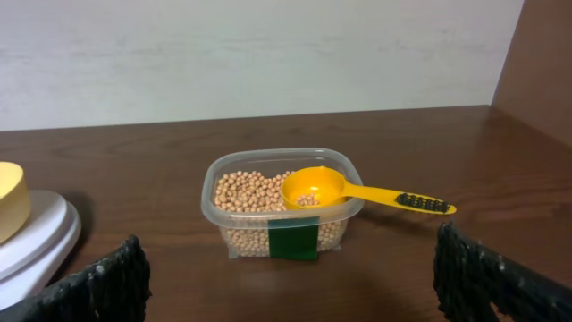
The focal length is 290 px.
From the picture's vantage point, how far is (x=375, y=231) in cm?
32.9

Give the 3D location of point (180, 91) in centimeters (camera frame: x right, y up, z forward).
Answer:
(-20.2, 13.4, 57.2)

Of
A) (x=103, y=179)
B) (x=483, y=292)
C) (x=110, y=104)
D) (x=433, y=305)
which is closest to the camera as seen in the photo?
(x=483, y=292)

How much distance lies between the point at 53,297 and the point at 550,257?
40.5 centimetres

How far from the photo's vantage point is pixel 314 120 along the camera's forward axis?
59.6cm

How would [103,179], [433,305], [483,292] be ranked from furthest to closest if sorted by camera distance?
[103,179] > [433,305] > [483,292]

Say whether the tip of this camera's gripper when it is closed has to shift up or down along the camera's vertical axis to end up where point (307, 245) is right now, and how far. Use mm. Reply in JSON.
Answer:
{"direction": "down", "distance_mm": 49}

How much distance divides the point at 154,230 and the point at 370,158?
0.328 m

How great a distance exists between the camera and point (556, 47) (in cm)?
50.9

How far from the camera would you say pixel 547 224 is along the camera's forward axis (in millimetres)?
335

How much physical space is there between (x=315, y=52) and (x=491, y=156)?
0.353 metres

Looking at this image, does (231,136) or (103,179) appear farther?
(231,136)

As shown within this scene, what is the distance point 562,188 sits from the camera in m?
0.392

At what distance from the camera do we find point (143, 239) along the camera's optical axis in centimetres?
32.4

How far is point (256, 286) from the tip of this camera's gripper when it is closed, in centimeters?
19.8

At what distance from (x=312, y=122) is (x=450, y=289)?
52.0 centimetres

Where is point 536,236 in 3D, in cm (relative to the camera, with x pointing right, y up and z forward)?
(28.1, -8.5, 31.9)

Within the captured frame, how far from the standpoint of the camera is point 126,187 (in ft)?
1.347

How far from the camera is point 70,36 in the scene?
1.647 ft

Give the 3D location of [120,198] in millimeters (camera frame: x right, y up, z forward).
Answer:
(-220, -52, 389)

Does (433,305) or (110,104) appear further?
(110,104)

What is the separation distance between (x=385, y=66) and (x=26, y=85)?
0.692 m

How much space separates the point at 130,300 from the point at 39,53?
619mm

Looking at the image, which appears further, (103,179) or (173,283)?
(103,179)

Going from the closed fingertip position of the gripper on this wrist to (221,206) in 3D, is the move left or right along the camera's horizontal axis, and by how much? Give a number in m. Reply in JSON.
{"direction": "left", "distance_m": 0.059}

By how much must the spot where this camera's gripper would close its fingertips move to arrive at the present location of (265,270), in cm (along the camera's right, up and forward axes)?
(-1.7, -7.5, 19.2)

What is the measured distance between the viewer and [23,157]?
1.591ft
